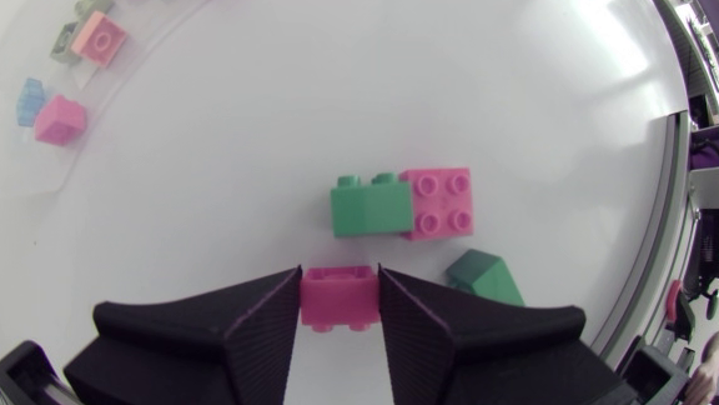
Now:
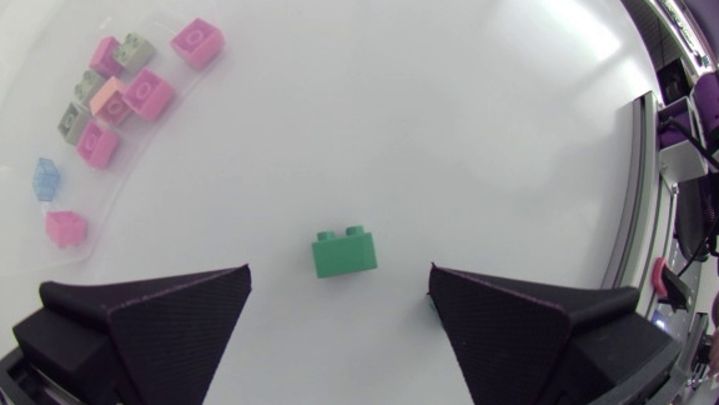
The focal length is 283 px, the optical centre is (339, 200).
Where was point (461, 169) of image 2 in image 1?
[509, 134]
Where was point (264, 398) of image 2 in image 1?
hidden
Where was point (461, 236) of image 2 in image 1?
[501, 212]
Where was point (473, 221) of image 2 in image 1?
[516, 197]
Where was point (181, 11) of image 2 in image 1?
out of view
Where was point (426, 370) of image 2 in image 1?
hidden
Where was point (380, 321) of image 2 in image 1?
hidden
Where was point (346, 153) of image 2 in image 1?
[381, 89]
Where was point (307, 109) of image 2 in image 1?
[340, 34]
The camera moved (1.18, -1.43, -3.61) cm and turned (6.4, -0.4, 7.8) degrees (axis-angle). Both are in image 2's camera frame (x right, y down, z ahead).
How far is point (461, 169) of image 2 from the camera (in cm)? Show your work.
In image 1: (509, 134)
Lens distortion: too large to triangulate
Depth by eye ≈ 17.9 cm
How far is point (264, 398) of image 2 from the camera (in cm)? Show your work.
In image 1: hidden, so can't triangulate
Depth by eye ≈ 15.9 cm
